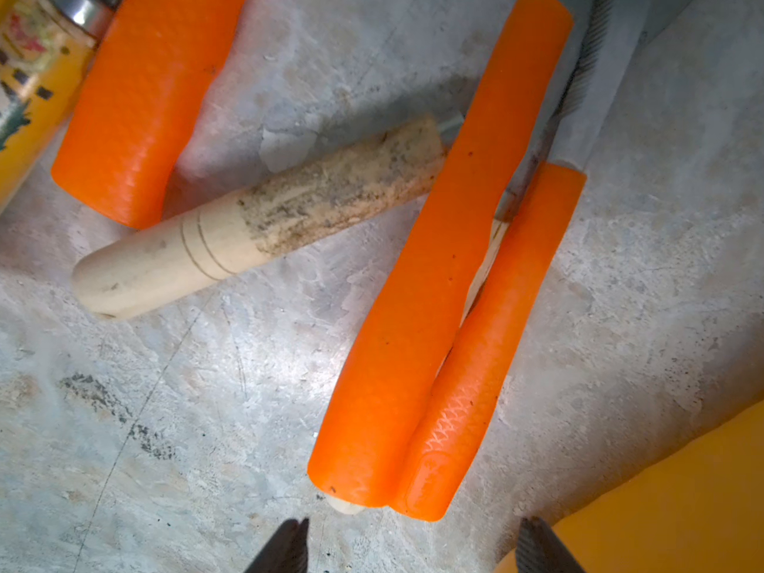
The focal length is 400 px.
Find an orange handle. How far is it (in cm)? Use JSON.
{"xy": [408, 331], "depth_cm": 11.6}
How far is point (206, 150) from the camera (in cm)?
13.4
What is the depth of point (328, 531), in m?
0.205
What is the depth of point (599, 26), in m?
0.111
